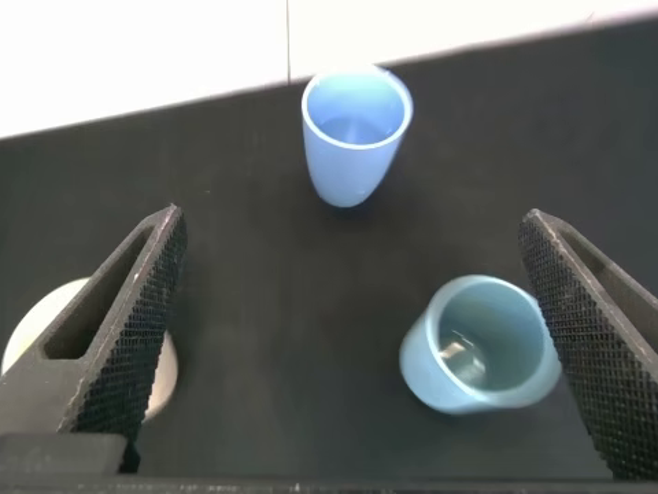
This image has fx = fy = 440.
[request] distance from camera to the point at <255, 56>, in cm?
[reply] The point at <255, 56> appears at a camera distance of 44.2 centimetres.
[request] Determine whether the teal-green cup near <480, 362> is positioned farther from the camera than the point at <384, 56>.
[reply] No
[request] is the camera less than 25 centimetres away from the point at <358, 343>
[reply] No
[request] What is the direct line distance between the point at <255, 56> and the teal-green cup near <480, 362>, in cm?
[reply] The teal-green cup near <480, 362> lies at a distance from the point at <255, 56> of about 35.2 centimetres.
